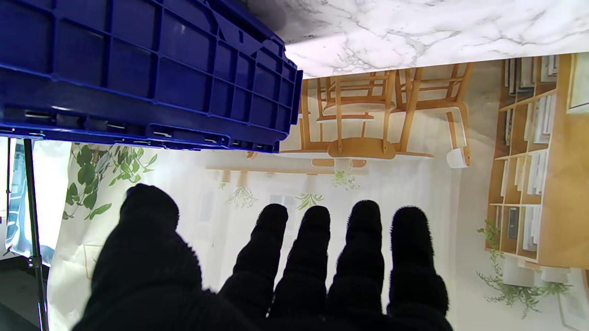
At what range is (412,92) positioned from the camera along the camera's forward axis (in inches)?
24.93

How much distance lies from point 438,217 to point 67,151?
2.507m

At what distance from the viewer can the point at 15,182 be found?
7.903 ft

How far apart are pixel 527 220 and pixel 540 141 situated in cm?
18.2

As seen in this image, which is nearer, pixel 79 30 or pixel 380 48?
pixel 79 30

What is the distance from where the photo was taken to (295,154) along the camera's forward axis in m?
0.734

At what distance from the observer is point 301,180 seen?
0.711 metres

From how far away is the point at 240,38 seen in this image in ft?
0.690

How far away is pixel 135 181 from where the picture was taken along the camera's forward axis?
80.3 centimetres

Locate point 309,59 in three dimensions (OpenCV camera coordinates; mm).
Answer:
(30, -175, 376)

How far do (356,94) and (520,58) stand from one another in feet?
1.206

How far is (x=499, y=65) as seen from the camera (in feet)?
1.900

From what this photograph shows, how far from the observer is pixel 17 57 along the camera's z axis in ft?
0.356

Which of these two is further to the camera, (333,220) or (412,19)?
(333,220)

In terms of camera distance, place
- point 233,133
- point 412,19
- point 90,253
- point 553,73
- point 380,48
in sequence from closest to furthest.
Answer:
point 233,133
point 412,19
point 380,48
point 553,73
point 90,253

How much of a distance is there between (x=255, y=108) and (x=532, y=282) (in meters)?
0.737

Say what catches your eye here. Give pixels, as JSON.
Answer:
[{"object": "dark stand pole", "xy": [32, 230]}]

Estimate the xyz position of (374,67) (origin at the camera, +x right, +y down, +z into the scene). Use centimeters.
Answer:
(13.5, -17.2, 39.6)
